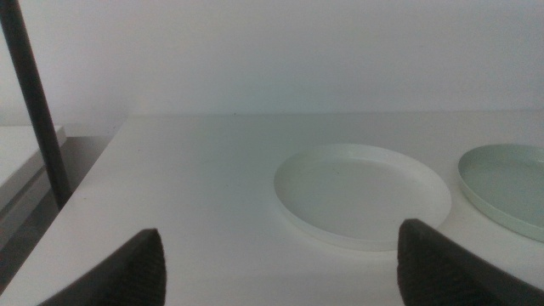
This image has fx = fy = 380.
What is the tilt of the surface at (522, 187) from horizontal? 1°
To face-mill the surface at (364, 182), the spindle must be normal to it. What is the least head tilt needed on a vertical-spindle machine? 0°
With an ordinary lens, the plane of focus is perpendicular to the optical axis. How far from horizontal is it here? 62°
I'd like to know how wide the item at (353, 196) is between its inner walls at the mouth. 173 mm
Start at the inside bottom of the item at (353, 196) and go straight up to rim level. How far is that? 15 mm
